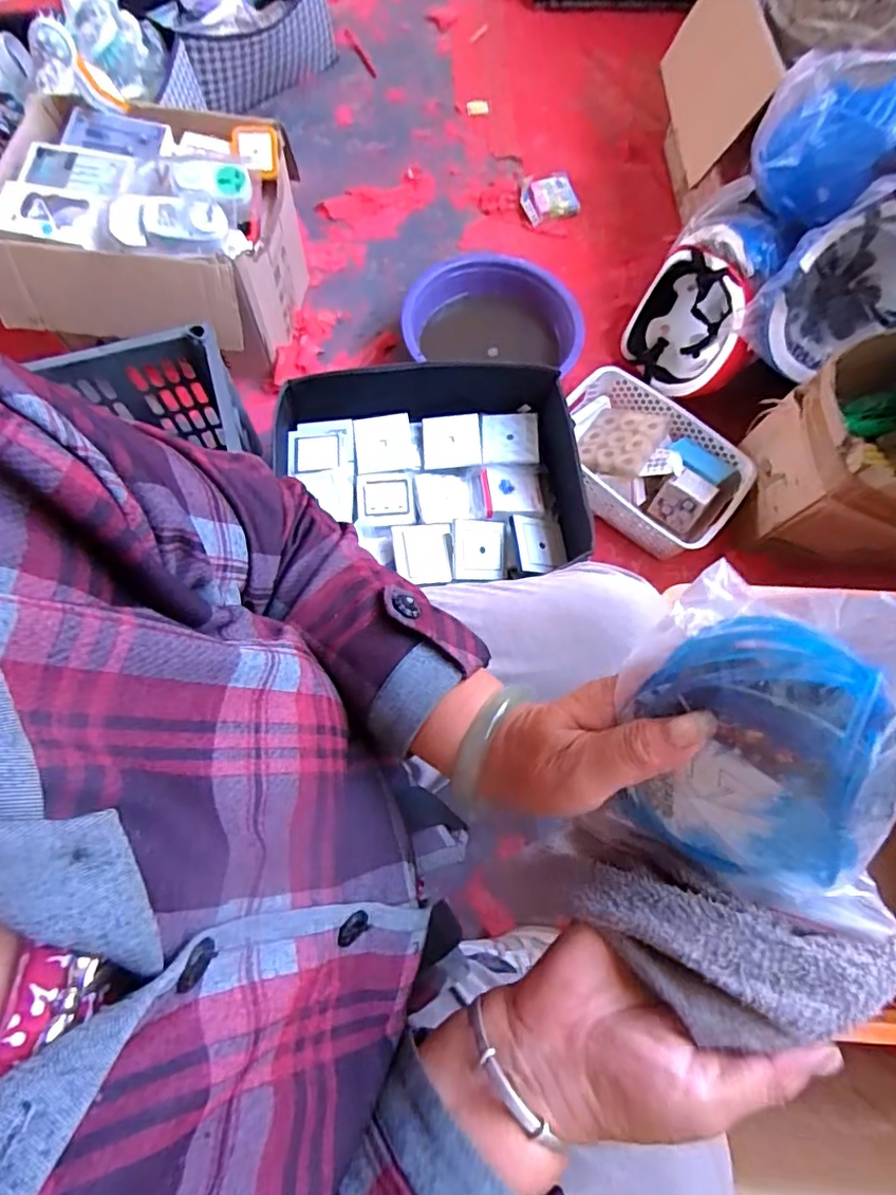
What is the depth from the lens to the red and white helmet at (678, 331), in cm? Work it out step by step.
Edge pixels: (734, 267), (657, 390)
Real size across the view ≈ 23.9 cm
Apparent size = √((734 − 657)² + (390 − 267)²) = 145 px
Focal length ≈ 590 px
Distance = focal length × real size / apparent size = 590 × 23.9 / 145 = 97.2 cm
